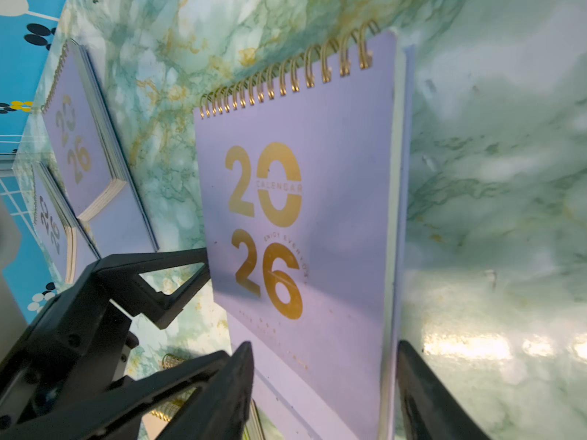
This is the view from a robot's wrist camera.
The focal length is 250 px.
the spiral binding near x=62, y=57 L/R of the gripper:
left
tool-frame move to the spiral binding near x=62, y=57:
left: 0.256 m; up: 0.110 m; forward: 0.219 m
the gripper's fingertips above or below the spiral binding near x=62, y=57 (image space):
below
